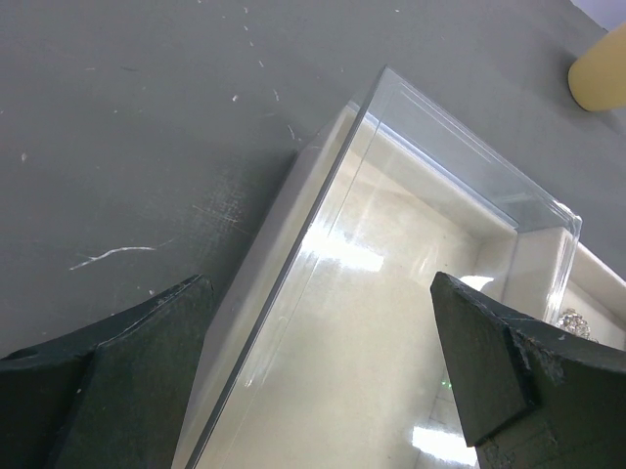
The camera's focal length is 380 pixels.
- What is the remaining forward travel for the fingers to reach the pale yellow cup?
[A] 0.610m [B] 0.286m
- [B]
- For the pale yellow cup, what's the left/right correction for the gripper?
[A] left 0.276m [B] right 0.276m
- [B]
